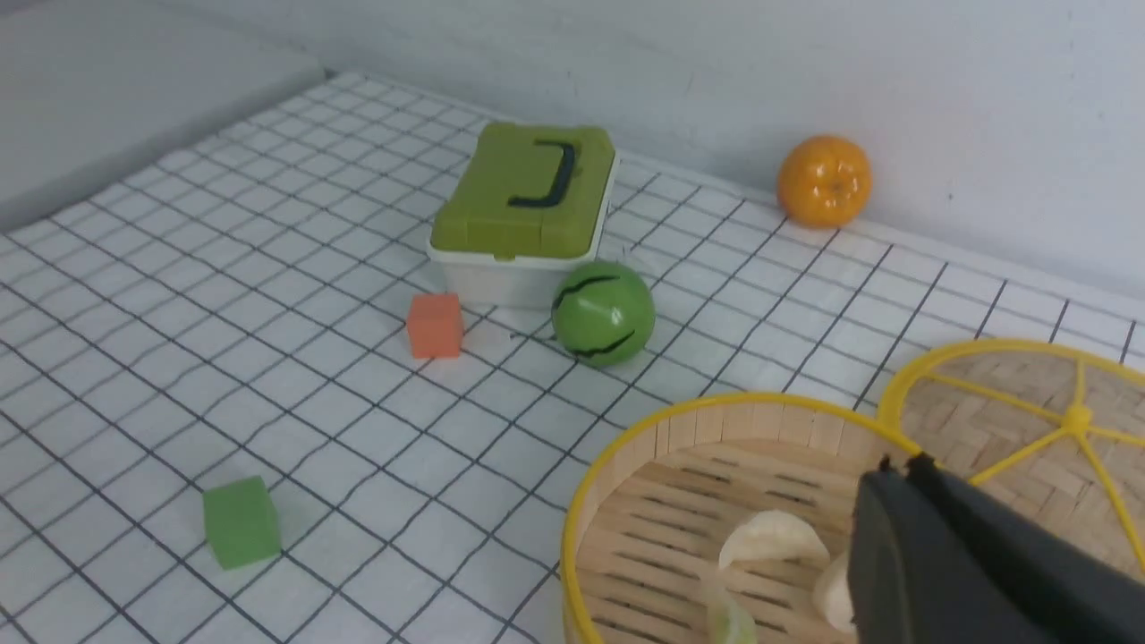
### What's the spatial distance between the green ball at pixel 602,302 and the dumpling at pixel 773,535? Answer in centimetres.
18.5 cm.

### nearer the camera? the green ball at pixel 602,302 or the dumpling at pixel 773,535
The dumpling.

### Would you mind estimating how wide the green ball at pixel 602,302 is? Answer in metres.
0.069 m.

